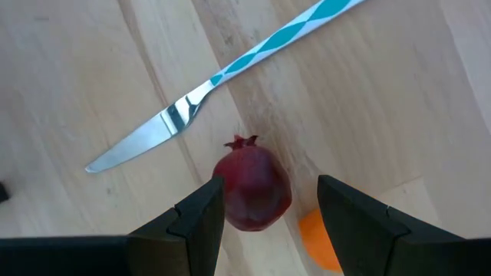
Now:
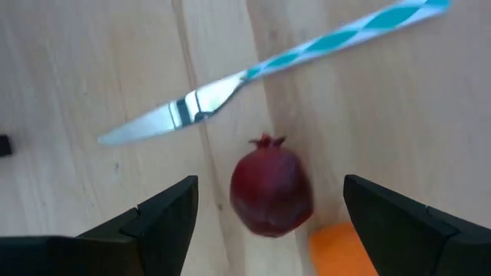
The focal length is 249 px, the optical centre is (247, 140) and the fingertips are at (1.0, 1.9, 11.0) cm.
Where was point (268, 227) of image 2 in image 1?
[251, 222]
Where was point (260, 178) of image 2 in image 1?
[238, 177]
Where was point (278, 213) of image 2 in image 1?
[257, 208]
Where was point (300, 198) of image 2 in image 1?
[277, 191]
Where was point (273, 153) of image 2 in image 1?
[247, 152]
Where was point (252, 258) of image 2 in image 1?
[251, 252]
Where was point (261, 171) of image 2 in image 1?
[239, 170]
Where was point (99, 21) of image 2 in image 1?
[64, 59]
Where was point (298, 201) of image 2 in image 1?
[275, 194]
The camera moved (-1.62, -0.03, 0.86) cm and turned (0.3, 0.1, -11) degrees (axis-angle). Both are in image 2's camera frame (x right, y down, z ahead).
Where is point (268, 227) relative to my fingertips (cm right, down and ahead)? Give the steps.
Match in image 1: (251, 222)
Lens distortion: small
Corrected for the turn = (251, 222) rotated by (-0.3, -0.1, 11) degrees = (235, 223)
Parallax in x = 235 - 268 = -33 px
Pixels from centre = 235 - 247 = -12 px
Depth = (focal length * move right - pixels from centre * move ahead) / parallax = (249 * (-1.62) - (-12) * 0.86) / (-33) = (-403.38 - (-10.32)) / (-33) = -393.06 / (-33) = 11.9 cm
Right of the camera = (x - centre x) * depth / focal length = (268 - 247) * 11.9 / 249 = 1.0 cm
Down from the camera = (y - centre y) * depth / focal length = (227 - 140) * 11.9 / 249 = 4.2 cm
Offset = (right, down, depth) - fingertips = (1.0, 4.2, 11.9) - (1.0, 1.9, 11.0) = (0.0, 2.3, 0.9) cm
Between the fingers? no
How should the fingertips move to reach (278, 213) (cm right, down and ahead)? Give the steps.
Match in image 1: (257, 208)
Lens distortion: small
Corrected for the turn = (257, 208) rotated by (-0.3, -0.1, 11) degrees = (243, 210)
Parallax in x = 243 - 278 = -35 px
Pixels from centre = 243 - 247 = -4 px
Depth = (focal length * move right - pixels from centre * move ahead) / parallax = (249 * (-1.62) - (-4) * 0.86) / (-35) = (-403.38 - (-3.44)) / (-35) = -399.94 / (-35) = 11.4 cm
Right of the camera = (x - centre x) * depth / focal length = (278 - 247) * 11.4 / 249 = 1.4 cm
Down from the camera = (y - centre y) * depth / focal length = (213 - 140) * 11.4 / 249 = 3.3 cm
Offset = (right, down, depth) - fingertips = (1.4, 3.3, 11.4) - (1.0, 1.9, 11.0) = (0.4, 1.4, 0.4) cm
Between the fingers? maybe
